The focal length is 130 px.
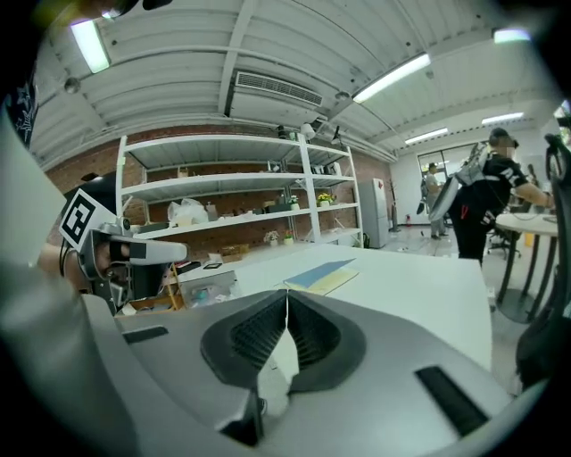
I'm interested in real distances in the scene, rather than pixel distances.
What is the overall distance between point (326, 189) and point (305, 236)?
1.053 metres

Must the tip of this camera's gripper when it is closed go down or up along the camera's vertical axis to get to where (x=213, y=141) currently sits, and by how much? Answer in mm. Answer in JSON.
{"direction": "up", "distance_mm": 919}

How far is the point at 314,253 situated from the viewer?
0.732 meters

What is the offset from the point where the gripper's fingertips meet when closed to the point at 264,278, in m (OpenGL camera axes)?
(-0.080, -0.149, -0.390)

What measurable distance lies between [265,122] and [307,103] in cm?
74.0

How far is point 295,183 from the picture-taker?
2.036m

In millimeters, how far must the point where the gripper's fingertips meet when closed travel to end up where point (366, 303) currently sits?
277

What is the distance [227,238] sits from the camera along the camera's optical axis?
1.753 meters

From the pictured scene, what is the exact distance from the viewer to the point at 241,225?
184.5 centimetres

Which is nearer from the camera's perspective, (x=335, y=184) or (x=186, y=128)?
(x=186, y=128)

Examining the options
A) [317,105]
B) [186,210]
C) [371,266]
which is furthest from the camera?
[317,105]

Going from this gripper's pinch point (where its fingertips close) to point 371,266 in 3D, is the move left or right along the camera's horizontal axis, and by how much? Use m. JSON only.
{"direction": "right", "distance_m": 0.314}

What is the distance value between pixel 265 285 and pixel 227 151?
1609 mm

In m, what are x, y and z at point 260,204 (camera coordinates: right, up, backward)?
(-0.403, 0.311, -1.982)

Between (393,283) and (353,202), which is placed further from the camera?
(353,202)

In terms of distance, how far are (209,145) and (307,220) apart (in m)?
1.856

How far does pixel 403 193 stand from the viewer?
13.003 ft

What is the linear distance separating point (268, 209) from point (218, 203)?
0.846 meters

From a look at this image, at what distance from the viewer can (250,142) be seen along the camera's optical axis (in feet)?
4.409

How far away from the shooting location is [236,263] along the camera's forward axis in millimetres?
1237

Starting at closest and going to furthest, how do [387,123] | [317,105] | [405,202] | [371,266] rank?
[371,266]
[317,105]
[387,123]
[405,202]

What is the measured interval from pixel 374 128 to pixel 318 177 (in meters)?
2.789

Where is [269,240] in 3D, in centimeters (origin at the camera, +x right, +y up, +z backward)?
(-22.8, -19.9, -177.5)

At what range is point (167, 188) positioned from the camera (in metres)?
1.032

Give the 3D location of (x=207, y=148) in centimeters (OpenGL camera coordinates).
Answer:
(-88.5, 85.7, -125.5)

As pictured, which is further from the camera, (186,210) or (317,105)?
(317,105)

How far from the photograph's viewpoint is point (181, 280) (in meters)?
0.952
